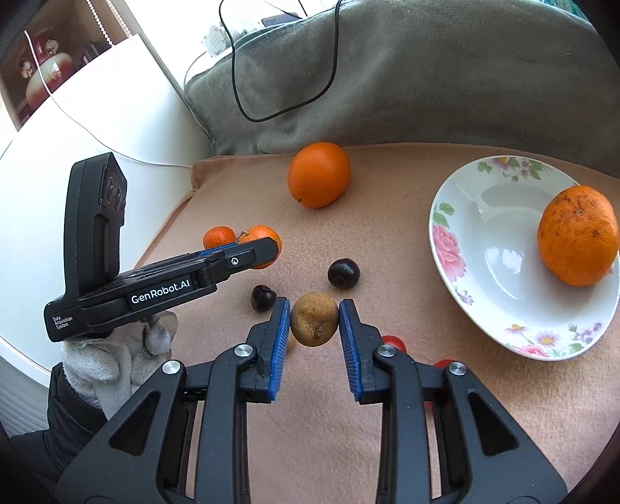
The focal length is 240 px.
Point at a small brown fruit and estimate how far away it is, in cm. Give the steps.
Position in the image: (315, 310)
Edges: (314, 292), (314, 346)
Apparent span = 346 - 292 = 54 px
True span ~ 2.7 cm
Distance = focal length * true span / apparent span = 240 * 2.7 / 54 = 12.0 cm
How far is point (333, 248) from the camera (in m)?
0.216
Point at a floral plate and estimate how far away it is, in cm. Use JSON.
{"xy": [487, 209], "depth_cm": 16.0}
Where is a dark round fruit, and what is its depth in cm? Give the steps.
Position in the image: (343, 273)
Edges: (327, 273), (360, 273)
Apparent span = 360 - 327 = 33 px
True span ~ 2.5 cm
Distance = focal length * true span / apparent span = 240 * 2.5 / 33 = 18.2 cm
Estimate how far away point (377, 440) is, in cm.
10.4
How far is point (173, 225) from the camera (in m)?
0.397
